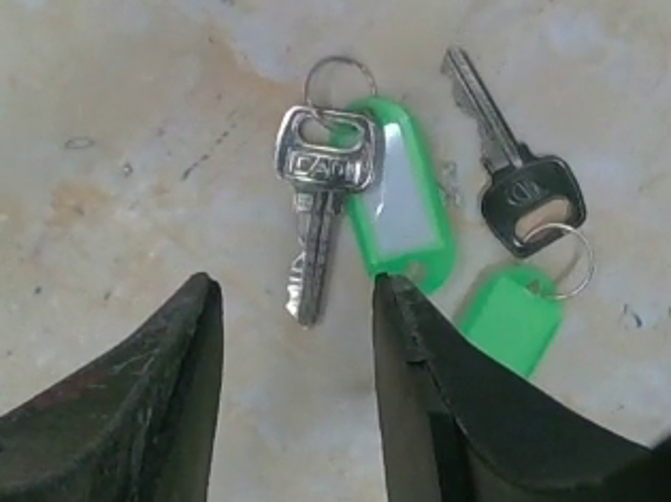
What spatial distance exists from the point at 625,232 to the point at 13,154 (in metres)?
0.150

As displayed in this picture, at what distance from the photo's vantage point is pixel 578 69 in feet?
0.663

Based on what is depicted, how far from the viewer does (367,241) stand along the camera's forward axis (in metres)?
0.202

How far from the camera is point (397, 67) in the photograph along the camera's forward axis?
200mm

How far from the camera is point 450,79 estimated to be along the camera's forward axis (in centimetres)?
20.1

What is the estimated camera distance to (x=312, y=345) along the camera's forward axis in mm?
206

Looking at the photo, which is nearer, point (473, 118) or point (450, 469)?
point (450, 469)

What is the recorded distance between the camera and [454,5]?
199 mm

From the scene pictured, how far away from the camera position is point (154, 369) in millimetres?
97

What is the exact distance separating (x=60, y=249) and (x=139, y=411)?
0.124 metres

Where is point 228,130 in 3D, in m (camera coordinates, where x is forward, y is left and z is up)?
(0.200, 0.026, 0.029)

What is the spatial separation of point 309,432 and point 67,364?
6.1 centimetres

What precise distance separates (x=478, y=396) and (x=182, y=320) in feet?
0.146

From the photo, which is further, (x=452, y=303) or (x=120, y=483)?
(x=452, y=303)

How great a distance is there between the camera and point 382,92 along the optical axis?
201 mm

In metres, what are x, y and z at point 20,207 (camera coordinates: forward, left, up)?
(0.199, 0.076, 0.011)

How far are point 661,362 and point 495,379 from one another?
131mm

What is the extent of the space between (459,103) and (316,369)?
0.073 m

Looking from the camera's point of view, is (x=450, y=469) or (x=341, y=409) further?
(x=341, y=409)

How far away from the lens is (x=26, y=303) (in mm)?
201

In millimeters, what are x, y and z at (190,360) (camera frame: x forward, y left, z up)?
(105, 18, -13)
